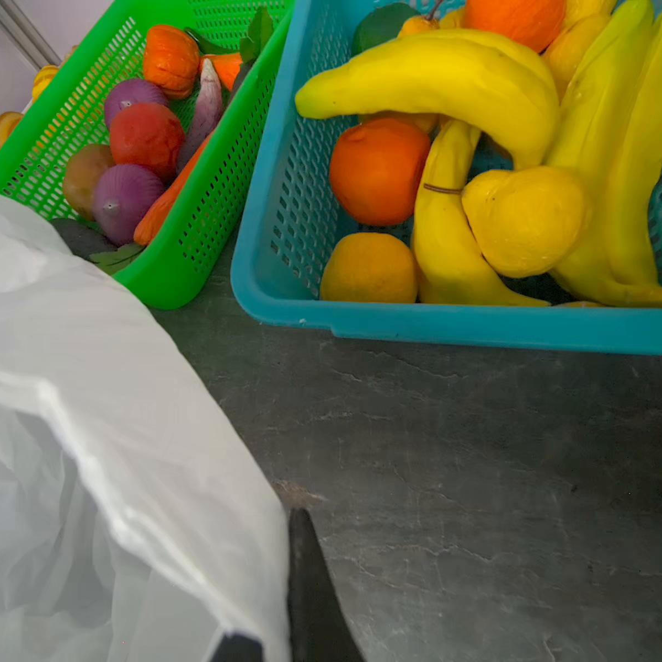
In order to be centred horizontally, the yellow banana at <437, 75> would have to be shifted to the left.
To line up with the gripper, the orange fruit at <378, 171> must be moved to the left in this image.
